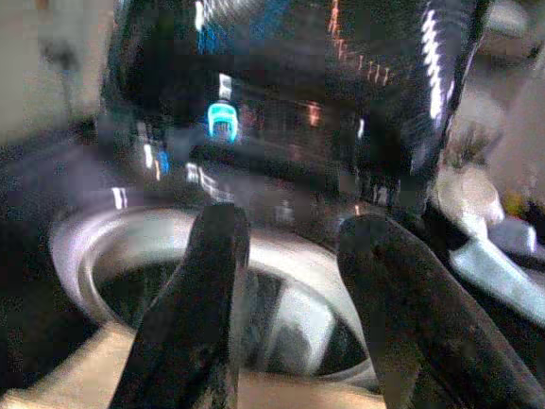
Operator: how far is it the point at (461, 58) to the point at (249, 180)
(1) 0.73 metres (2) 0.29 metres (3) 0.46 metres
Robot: 2
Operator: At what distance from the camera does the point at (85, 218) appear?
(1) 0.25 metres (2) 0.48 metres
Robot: 2
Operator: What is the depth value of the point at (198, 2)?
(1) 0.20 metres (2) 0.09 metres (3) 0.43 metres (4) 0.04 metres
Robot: 3
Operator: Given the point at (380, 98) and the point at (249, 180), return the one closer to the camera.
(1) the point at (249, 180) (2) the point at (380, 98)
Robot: 2
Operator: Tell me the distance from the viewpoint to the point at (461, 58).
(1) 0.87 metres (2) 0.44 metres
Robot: 2
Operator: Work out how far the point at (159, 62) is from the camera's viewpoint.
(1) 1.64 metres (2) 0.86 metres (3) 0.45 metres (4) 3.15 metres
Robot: 3
